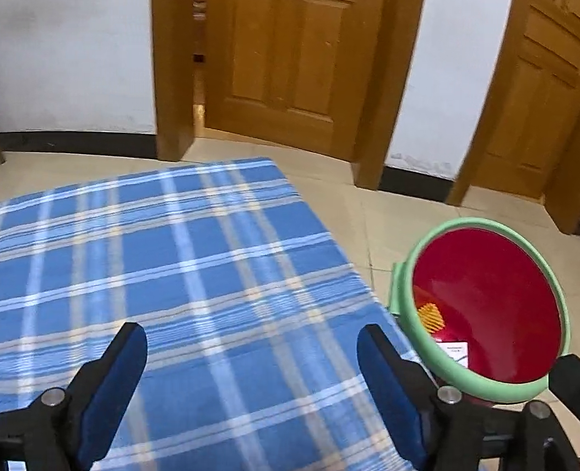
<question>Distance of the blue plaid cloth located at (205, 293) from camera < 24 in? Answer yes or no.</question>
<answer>Yes</answer>
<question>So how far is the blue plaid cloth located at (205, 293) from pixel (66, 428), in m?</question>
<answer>Straight line: 0.220 m.</answer>
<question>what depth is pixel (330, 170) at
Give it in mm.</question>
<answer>Approximately 1550 mm.</answer>
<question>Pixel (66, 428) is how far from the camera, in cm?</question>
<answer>Roughly 5.6 cm from the viewpoint.</answer>
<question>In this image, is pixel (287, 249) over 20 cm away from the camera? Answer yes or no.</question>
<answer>Yes</answer>
